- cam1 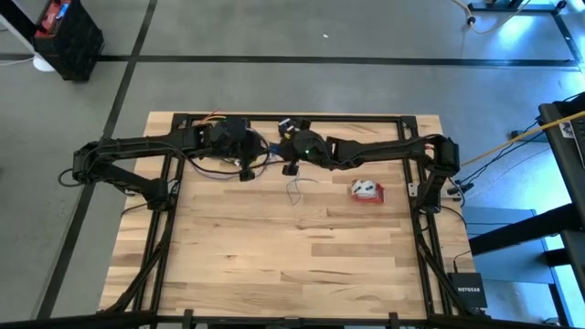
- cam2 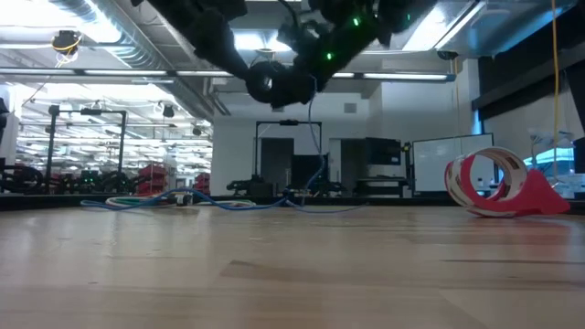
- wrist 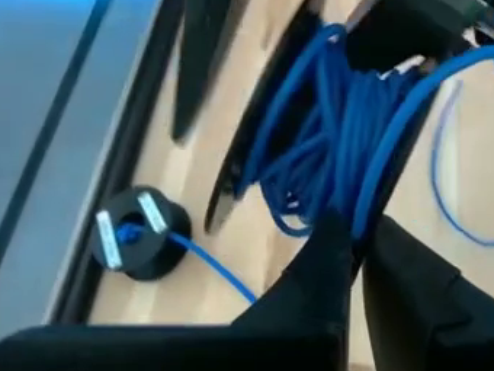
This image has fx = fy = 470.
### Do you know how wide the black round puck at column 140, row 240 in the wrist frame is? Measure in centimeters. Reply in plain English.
To fit around the black round puck at column 140, row 240 in the wrist frame, the fingers should spread 7.3 centimetres.

